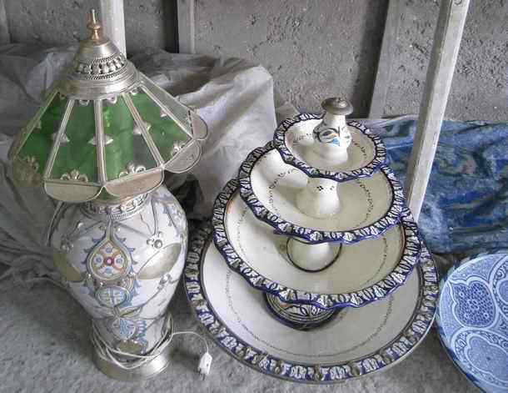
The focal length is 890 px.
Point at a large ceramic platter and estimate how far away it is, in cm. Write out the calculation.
Position in the image: (314, 346)
Edge pixels: (191, 306), (421, 339)
Apparent size = √((421 − 191)² + (339 − 306)²) = 232 px
Physical size ≈ 45.3 cm
Distance = focal length × physical size / apparent size = 890 × 45.3 / 232 = 173.8 cm
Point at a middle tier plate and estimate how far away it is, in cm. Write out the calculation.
Position in the image: (301, 285)
Edge pixels: (214, 240), (407, 275)
Apparent size = √((407 − 214)² + (275 − 240)²) = 196 px
Physical size ≈ 38.3 cm
Distance = focal length × physical size / apparent size = 890 × 38.3 / 196 = 173.9 cm
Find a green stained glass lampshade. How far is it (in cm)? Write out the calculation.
Position in the image: (106, 131)
Edge pixels: (9, 153), (192, 111)
Apparent size = √((192 − 9)² + (153 − 111)²) = 188 px
Physical size ≈ 31.2 cm
Distance = focal length × physical size / apparent size = 890 × 31.2 / 188 = 147.7 cm
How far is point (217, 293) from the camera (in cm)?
177.7
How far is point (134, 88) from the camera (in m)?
1.499
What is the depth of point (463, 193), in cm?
219.4
